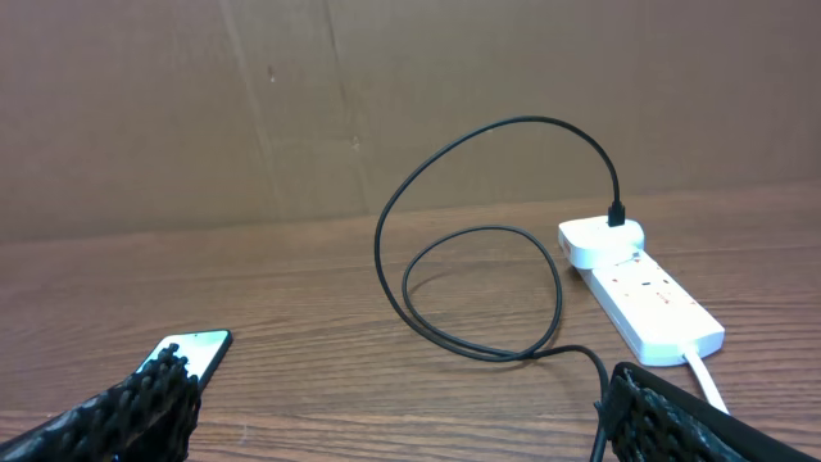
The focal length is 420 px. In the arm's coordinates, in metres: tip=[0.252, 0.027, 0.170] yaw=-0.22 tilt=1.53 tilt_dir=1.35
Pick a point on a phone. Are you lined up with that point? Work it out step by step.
Phone: at (203, 345)
Spot straight below the gripper: below the picture
Gap right in the picture ≈ -0.225 m
Gap up in the picture ≈ 0.237 m
Picture right, in the arm's axes = (cos(yaw), sin(yaw)) = (cos(-0.22), sin(-0.22)) = (0.976, -0.218)
Picture up, in the arm's axes = (-sin(yaw), cos(yaw)) = (0.218, 0.976)
Move = gap right · picture right + gap up · picture up = -0.225 · (0.976, -0.218) + 0.237 · (0.218, 0.976) = (-0.168, 0.280) m
Goal = tip + move = (0.252, 0.027) + (-0.168, 0.280) = (0.084, 0.307) m
Distance to move = √((-0.168)² + 0.280²) = 0.327 m
Lined up (within 0.02 m)? 0.327 ≥ 0.02, so no
